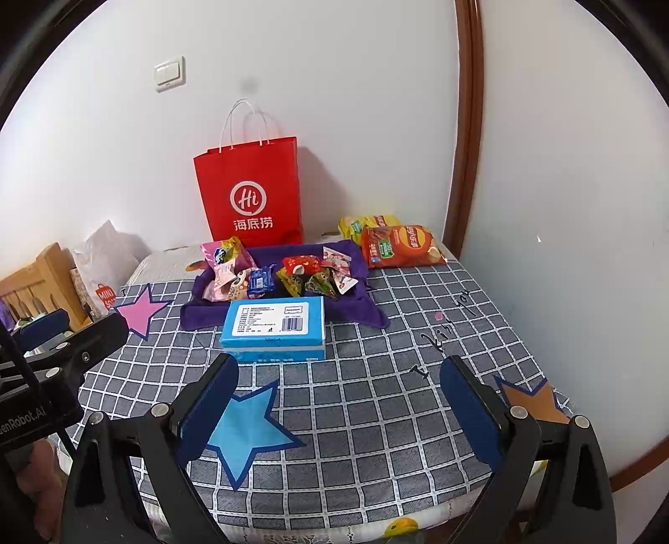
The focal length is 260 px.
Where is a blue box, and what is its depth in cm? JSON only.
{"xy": [261, 329], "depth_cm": 35.9}
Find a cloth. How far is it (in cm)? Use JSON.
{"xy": [356, 306], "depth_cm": 43.7}
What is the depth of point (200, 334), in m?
0.416
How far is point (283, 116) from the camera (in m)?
0.527
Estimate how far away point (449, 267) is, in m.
0.580
